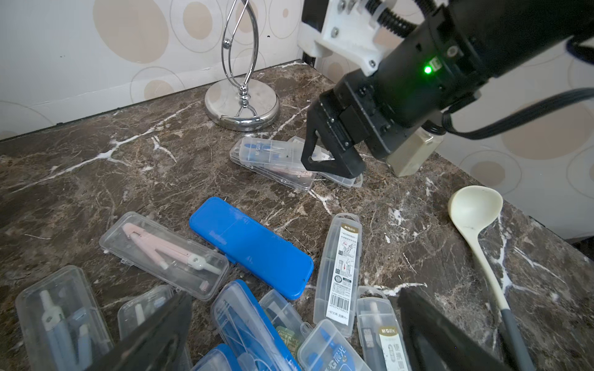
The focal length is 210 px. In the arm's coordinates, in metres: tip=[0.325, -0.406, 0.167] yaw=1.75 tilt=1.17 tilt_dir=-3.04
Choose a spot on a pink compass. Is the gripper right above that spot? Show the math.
Pink compass: pixel (172, 249)
Where the gripper would land: (273, 334)
Gap right in the image ≈ -0.115 m
Gap up in the image ≈ 0.076 m
Image right, in the arm's axes = (cos(yaw), sin(yaw)) = (cos(1.75), sin(1.75)) = (-0.178, 0.984)
Image up, in the arm's axes = (-sin(yaw), cos(yaw)) = (-0.984, -0.178)
Move = gap right · image right + gap up · image up = -0.115 · (-0.178, 0.984) + 0.076 · (-0.984, -0.178) = (-0.054, -0.127) m
New position = tip + move = (0.325, -0.406) + (-0.054, -0.127) = (0.271, -0.533) m
Length of the move = √((-0.054)² + (-0.127)²) = 0.138 m
Lined up (within 0.02 m)? 0.138 ≥ 0.02, so no
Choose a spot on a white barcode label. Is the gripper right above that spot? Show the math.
White barcode label: pixel (340, 270)
Where the gripper would land: (273, 334)
Gap right in the image ≈ 0.077 m
Gap up in the image ≈ 0.062 m
Image right, in the arm's axes = (cos(yaw), sin(yaw)) = (cos(1.75), sin(1.75)) = (-0.178, 0.984)
Image up, in the arm's axes = (-sin(yaw), cos(yaw)) = (-0.984, -0.178)
Move = gap right · image right + gap up · image up = 0.077 · (-0.178, 0.984) + 0.062 · (-0.984, -0.178) = (-0.075, 0.065) m
New position = tip + move = (0.325, -0.406) + (-0.075, 0.065) = (0.250, -0.341) m
Length of the move = √((-0.075)² + 0.065²) = 0.099 m
Lined up (within 0.02 m)? 0.099 ≥ 0.02, so no
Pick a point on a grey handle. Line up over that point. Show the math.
Grey handle: pixel (515, 339)
Where the gripper would land: (273, 334)
Gap right in the image ≈ 0.277 m
Gap up in the image ≈ 0.002 m
Image right, in the arm's axes = (cos(yaw), sin(yaw)) = (cos(1.75), sin(1.75)) = (-0.178, 0.984)
Image up, in the arm's axes = (-sin(yaw), cos(yaw)) = (-0.984, -0.178)
Move = gap right · image right + gap up · image up = 0.277 · (-0.178, 0.984) + 0.002 · (-0.984, -0.178) = (-0.051, 0.272) m
New position = tip + move = (0.325, -0.406) + (-0.051, 0.272) = (0.274, -0.134) m
Length of the move = √((-0.051)² + 0.272²) = 0.277 m
Lined up before the move (within 0.02 m)? 0.277 ≥ 0.02, so no
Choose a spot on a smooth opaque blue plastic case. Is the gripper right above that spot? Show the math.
Smooth opaque blue plastic case: pixel (251, 247)
Where the gripper would land: (273, 334)
Gap right in the image ≈ -0.029 m
Gap up in the image ≈ 0.081 m
Image right, in the arm's axes = (cos(yaw), sin(yaw)) = (cos(1.75), sin(1.75)) = (-0.178, 0.984)
Image up, in the arm's axes = (-sin(yaw), cos(yaw)) = (-0.984, -0.178)
Move = gap right · image right + gap up · image up = -0.029 · (-0.178, 0.984) + 0.081 · (-0.984, -0.178) = (-0.075, -0.043) m
New position = tip + move = (0.325, -0.406) + (-0.075, -0.043) = (0.250, -0.449) m
Length of the move = √((-0.075)² + (-0.043)²) = 0.086 m
Lined up (within 0.02 m)? 0.086 ≥ 0.02, so no
